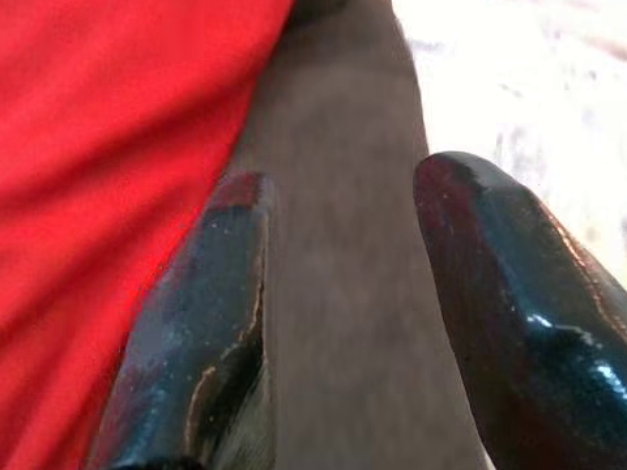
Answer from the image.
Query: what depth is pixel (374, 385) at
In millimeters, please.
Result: around 257 millimeters
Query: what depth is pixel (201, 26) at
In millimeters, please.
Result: around 314 millimeters
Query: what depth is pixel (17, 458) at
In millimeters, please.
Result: around 222 millimeters
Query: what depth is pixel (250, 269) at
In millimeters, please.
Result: around 64 millimeters
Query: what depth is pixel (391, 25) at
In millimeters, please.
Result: around 448 millimeters
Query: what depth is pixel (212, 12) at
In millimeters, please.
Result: around 319 millimeters
